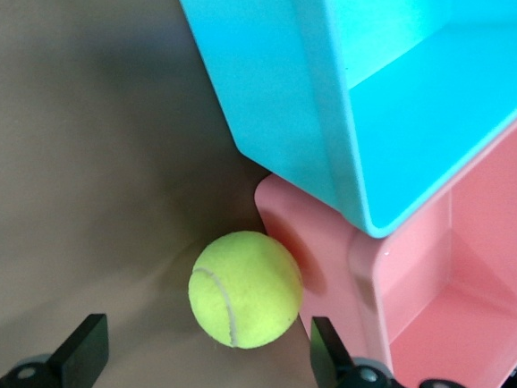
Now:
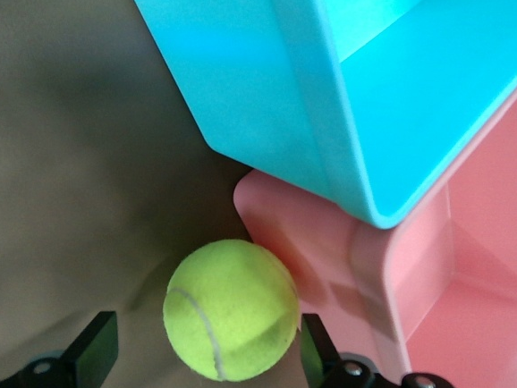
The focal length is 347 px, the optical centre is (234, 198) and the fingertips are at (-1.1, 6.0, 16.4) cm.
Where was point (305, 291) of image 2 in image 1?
[308, 283]
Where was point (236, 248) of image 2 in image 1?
[254, 239]
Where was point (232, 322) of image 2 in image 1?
[247, 299]
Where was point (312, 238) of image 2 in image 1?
[318, 237]
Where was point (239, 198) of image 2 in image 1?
[259, 195]
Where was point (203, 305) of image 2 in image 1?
[225, 284]
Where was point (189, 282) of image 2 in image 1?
[213, 263]
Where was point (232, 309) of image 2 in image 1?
[248, 289]
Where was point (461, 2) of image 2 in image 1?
[481, 31]
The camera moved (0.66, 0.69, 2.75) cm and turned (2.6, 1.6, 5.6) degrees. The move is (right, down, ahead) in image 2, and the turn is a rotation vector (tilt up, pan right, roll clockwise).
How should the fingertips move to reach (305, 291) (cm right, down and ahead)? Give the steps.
Same point in image 1: (308, 283)
Lens distortion: small
Corrected for the turn = (308, 283) rotated by (-2.6, -1.6, -5.6) degrees = (307, 292)
Disparity in x = 307 − 305 = 2 px, too small to triangulate
Estimated depth ≈ 18.8 cm
Right of the camera = (x − centre x) × depth ÷ focal length = (305 − 234) × 18.8 ÷ 347 = 3.8 cm
Down from the camera = (y − centre y) × depth ÷ focal length = (291 − 198) × 18.8 ÷ 347 = 5.0 cm
Offset = (right, down, depth) − fingertips = (3.8, 5.0, 18.8) − (-1.1, 6.0, 16.4) = (4.9, -1.0, 2.4) cm
Would closing now pinch that exact spot? no
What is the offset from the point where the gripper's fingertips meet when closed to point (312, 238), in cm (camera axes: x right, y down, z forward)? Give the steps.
Same point in image 1: (318, 237)
Lens distortion: small
Corrected for the turn = (318, 237) rotated by (-2.6, -1.6, -5.6) degrees = (312, 245)
Disparity in y = 245 − 238 = 7 px, too small to triangulate
Estimated depth ≈ 14.5 cm
Right of the camera = (x − centre x) × depth ÷ focal length = (312 − 234) × 14.5 ÷ 347 = 3.3 cm
Down from the camera = (y − centre y) × depth ÷ focal length = (238 − 198) × 14.5 ÷ 347 = 1.7 cm
Offset = (right, down, depth) − fingertips = (3.3, 1.7, 14.5) − (-1.1, 6.0, 16.4) = (4.4, -4.3, -1.9) cm
Would closing now pinch that exact spot? no
